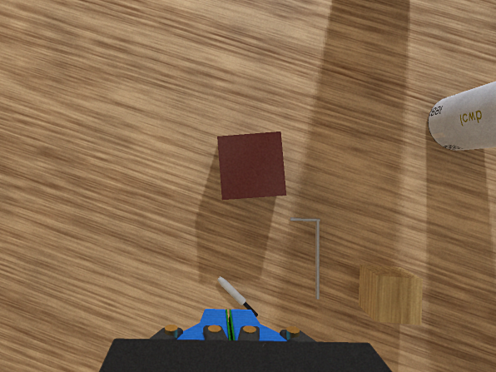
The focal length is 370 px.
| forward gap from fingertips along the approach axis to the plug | 204 millimeters. |
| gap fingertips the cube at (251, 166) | 178 millimeters. |
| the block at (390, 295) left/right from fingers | 150 millimeters right. |
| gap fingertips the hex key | 232 millimeters. |
